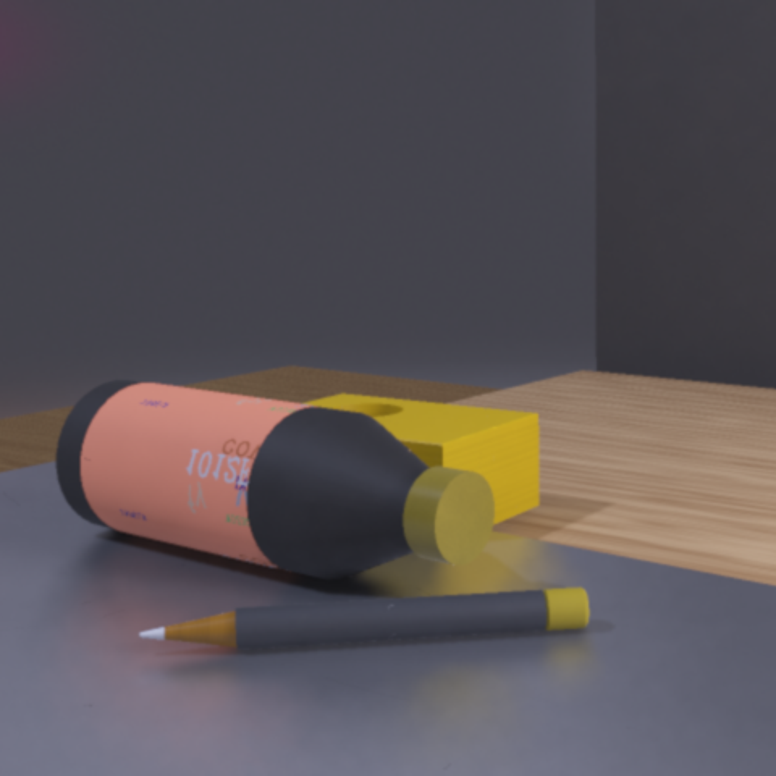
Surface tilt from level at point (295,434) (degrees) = 35 deg
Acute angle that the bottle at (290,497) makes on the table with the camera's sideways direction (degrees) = 42 deg
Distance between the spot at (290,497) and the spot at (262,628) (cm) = 5.8 centimetres
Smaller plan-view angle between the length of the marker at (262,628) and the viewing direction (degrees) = 86 deg
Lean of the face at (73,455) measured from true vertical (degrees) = 11 deg
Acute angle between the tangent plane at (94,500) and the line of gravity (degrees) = 22 deg
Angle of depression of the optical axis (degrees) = 10 deg
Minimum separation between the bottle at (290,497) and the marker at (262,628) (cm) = 1.7 centimetres
